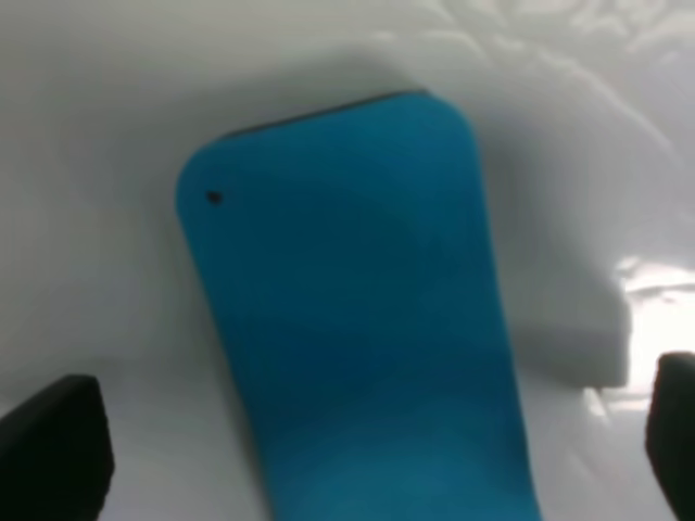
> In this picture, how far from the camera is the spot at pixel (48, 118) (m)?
0.111
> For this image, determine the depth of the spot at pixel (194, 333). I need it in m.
0.124
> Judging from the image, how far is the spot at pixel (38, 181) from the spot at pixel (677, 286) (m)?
0.120
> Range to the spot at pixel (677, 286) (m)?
0.130
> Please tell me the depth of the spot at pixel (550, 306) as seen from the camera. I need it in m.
0.129
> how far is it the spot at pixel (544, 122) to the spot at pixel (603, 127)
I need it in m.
0.011
